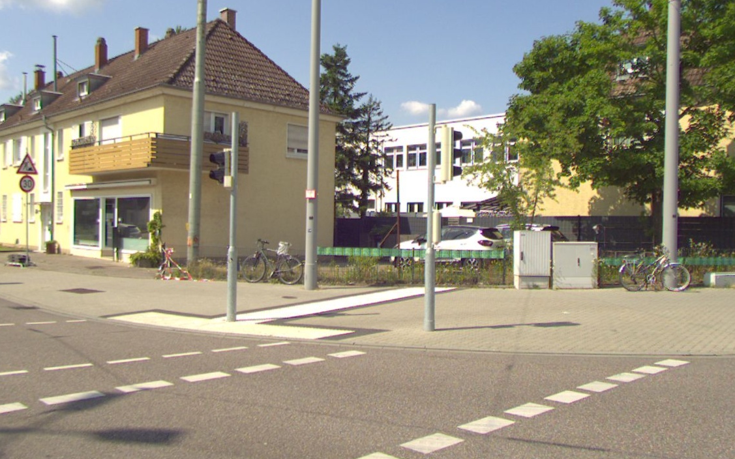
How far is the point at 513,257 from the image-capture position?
18.4 meters

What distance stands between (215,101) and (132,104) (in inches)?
130

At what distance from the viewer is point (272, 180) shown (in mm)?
26729

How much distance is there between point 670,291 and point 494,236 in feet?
19.5

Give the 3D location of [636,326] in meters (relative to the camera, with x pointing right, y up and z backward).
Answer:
(4.31, -1.51, -10.87)

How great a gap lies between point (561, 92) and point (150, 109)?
14326mm

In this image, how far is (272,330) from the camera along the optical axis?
387 inches

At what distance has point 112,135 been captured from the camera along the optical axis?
85.3ft

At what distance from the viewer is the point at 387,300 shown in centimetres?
1352

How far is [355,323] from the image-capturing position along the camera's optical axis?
1072 centimetres

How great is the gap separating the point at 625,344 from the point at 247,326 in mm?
5550

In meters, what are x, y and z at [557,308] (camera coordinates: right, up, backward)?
(3.61, -1.46, -12.80)

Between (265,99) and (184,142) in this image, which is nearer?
(184,142)

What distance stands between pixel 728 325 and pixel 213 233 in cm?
1795

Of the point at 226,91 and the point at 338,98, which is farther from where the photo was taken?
the point at 338,98

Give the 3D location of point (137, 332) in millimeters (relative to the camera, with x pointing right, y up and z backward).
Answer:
(-3480, -1506, -9528)

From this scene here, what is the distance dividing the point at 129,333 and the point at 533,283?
405 inches

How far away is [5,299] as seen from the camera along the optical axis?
13600mm

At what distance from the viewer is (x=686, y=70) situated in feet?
65.9

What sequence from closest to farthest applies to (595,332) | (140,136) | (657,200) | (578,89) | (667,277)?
(595,332) → (667,277) → (578,89) → (657,200) → (140,136)

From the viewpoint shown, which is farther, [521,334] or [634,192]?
[634,192]

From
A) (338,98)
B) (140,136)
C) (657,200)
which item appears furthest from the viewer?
(338,98)

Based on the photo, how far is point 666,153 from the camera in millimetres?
18665
